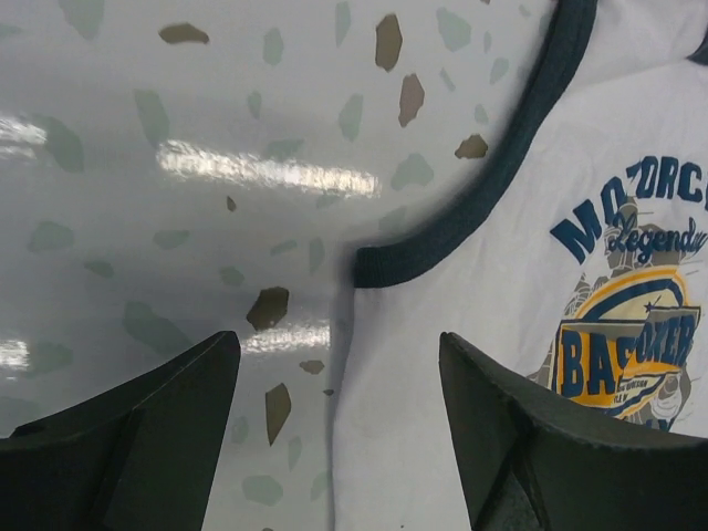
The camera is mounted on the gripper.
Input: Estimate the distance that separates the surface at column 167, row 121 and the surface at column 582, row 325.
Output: 10.0 inches
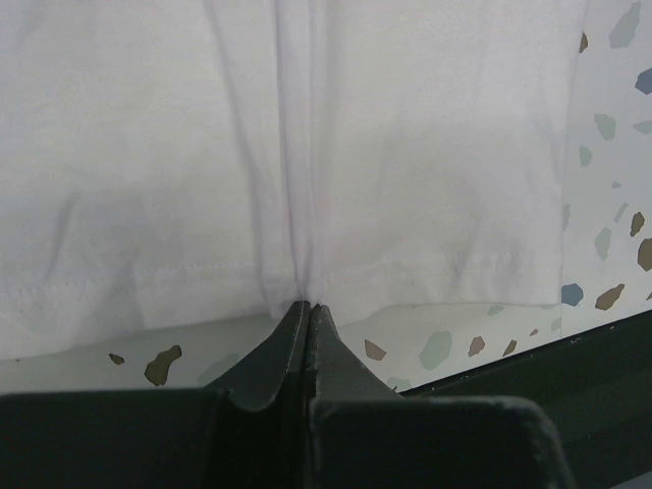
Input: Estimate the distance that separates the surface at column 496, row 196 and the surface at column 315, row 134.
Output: 3.2 inches
